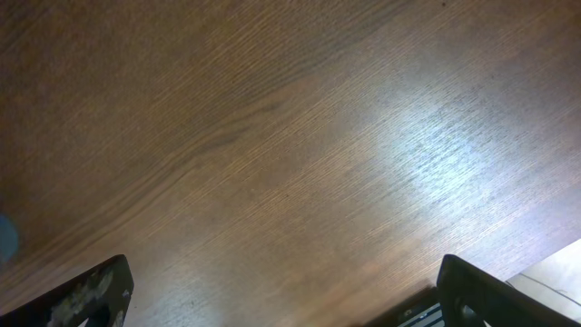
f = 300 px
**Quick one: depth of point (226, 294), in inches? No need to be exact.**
14 inches

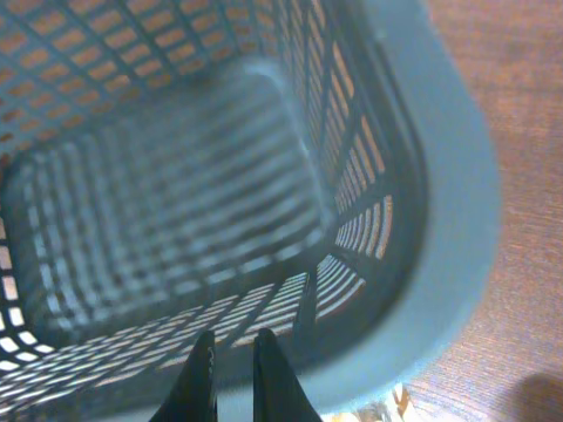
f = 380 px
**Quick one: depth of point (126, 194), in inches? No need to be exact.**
16 inches

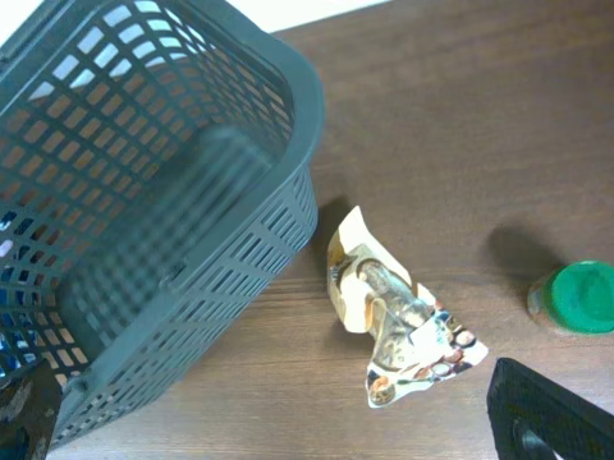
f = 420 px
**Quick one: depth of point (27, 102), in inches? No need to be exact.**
15 inches

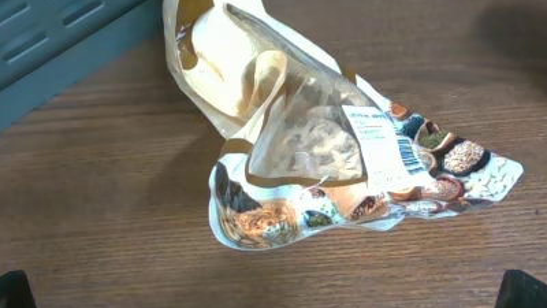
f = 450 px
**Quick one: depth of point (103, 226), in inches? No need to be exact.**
9 inches

